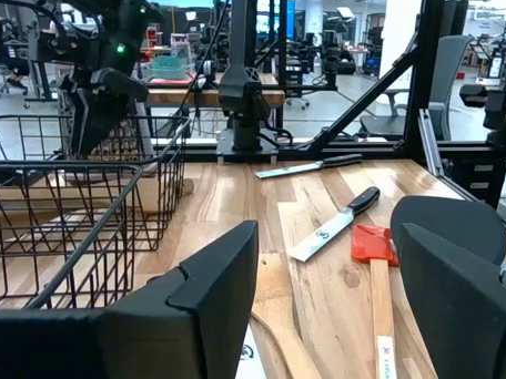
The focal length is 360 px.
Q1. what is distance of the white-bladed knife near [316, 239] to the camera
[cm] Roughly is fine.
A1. 46 cm

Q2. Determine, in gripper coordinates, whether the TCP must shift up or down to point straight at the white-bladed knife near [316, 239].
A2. down

